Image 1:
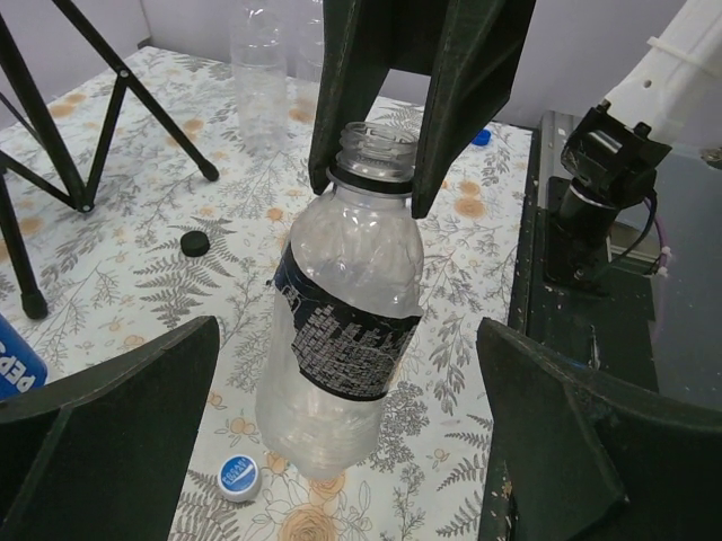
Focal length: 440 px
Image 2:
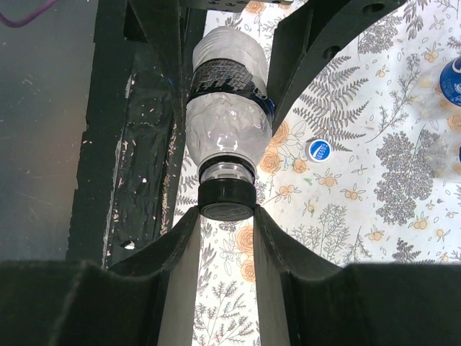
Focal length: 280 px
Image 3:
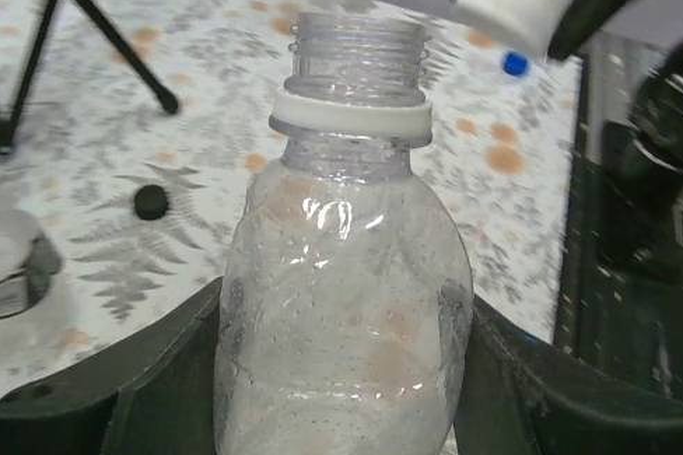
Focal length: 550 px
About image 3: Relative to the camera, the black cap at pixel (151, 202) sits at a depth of 44.1 centimetres.
